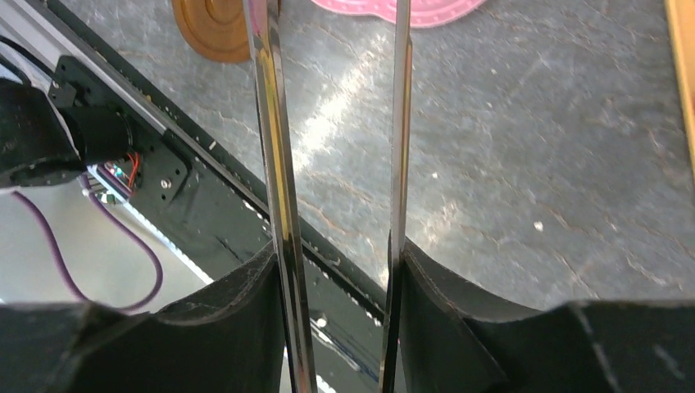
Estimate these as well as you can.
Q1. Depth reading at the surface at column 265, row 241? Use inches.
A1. 15.4 inches

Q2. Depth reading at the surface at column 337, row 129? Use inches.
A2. 13.1 inches

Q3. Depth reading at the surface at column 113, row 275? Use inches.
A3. 18.9 inches

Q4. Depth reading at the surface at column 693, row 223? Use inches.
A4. 10.6 inches

